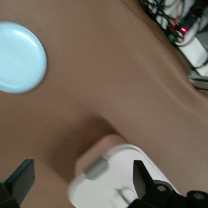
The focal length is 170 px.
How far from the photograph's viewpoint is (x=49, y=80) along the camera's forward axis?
0.501 meters

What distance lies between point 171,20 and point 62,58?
362mm

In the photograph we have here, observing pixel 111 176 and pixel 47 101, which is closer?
pixel 111 176

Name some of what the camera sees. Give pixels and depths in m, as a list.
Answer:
- blue plate (11, 57): 0.458 m

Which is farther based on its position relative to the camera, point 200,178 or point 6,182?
point 200,178

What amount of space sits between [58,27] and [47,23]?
3.0 centimetres

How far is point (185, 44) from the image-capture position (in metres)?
0.560

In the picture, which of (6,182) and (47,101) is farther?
(47,101)

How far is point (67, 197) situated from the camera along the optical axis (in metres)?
0.604

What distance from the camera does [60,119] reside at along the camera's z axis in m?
0.535

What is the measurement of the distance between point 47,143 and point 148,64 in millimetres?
424

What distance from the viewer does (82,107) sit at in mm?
542

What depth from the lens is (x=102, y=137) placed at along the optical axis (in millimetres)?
580

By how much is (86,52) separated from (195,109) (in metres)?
0.448

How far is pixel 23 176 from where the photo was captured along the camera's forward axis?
123 millimetres

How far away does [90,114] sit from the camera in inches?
21.78

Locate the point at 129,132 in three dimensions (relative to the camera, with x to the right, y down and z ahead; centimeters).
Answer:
(9.0, 9.9, 59.8)

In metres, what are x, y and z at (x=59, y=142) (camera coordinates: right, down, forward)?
(-0.149, 0.128, 0.551)
